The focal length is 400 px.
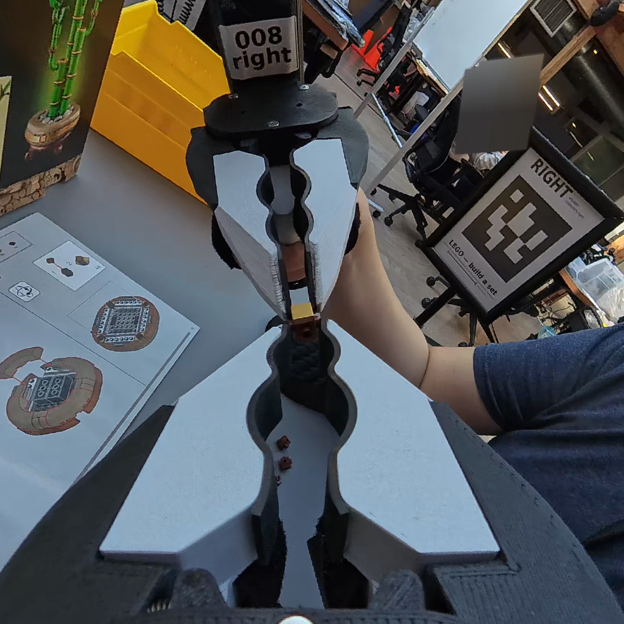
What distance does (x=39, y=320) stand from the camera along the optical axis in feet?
1.022

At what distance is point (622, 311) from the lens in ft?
7.843

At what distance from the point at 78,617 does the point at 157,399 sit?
0.977 ft

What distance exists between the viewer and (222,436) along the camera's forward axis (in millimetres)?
83

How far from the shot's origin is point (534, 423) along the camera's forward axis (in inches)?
14.93

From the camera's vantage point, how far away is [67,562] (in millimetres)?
58

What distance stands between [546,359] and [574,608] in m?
0.383

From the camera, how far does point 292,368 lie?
0.440 meters

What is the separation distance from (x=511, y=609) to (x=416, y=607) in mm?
14

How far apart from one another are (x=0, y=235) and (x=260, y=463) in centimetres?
37.1

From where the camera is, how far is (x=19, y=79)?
293 mm

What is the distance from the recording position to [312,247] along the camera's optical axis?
16.3 cm

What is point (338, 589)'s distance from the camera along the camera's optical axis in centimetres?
29.1

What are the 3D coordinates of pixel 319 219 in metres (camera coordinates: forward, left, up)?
(0.174, -0.003, 0.036)

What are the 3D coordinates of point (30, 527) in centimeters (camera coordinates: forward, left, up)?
(21.3, 16.2, -12.5)

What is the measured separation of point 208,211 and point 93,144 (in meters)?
0.146

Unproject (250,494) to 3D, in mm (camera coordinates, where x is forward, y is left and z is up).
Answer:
(70, 11, -34)
